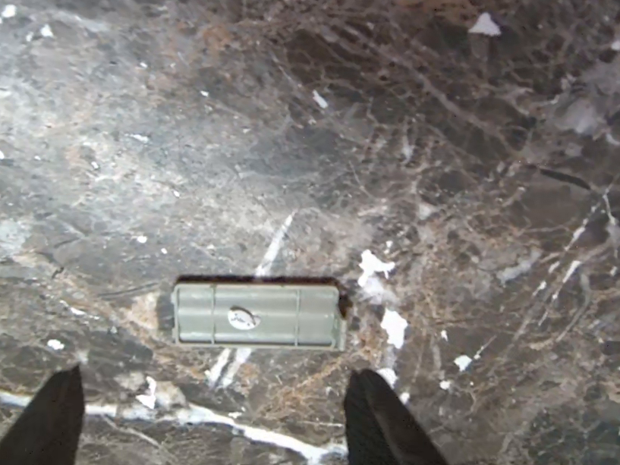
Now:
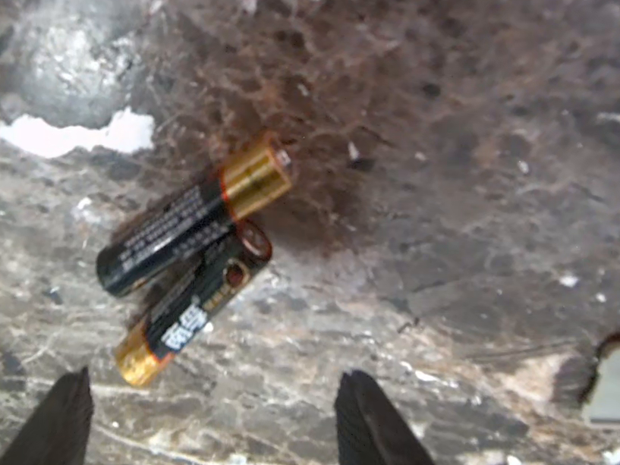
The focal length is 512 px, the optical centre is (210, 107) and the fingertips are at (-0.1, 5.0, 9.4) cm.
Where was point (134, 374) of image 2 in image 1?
out of view
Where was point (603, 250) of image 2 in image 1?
[154, 218]
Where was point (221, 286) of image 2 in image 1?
out of view
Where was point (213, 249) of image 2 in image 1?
out of view
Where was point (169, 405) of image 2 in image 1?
out of view
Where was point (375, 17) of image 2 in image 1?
out of view
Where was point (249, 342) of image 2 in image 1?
out of view
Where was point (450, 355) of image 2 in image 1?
[88, 294]
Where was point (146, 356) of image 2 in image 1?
out of view
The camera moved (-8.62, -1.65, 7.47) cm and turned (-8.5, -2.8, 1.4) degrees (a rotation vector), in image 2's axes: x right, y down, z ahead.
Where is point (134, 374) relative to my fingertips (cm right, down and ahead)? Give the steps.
Same point in image 1: out of view, so can't triangulate
Estimated depth ≈ 10.9 cm
Right of the camera ≈ -1.6 cm
Down from the camera ≈ 5.3 cm
Offset = (right, down, depth) - fingertips = (-1.6, 5.3, 10.9) - (-0.1, 5.0, 9.4) = (-1.5, 0.3, 1.5) cm
Between the fingers? maybe
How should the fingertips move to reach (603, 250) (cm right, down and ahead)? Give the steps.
Same point in image 1: (154, 218)
Lens distortion: small
Without the rotation = (154, 218) rotated by (8.5, 2.8, -1.4) degrees = (182, 141)
Disparity in x = 182 - 603 = -421 px
Pixels from centre = 182 - 210 = -28 px
Depth = (focal length · move right - pixels from centre · move ahead) / disparity = (512 · (-8.62) - (-28) · 7.47) / (-421) = (-4413.44 - (-209.16)) / (-421) = -4204.28 / (-421) = 10.0 cm
Right of the camera ≈ 7.7 cm
Down from the camera ≈ 2.6 cm
Offset = (right, down, depth) - fingertips = (7.7, 2.6, 10.0) - (-0.1, 5.0, 9.4) = (7.8, -2.4, 0.6) cm
Between the fingers? no
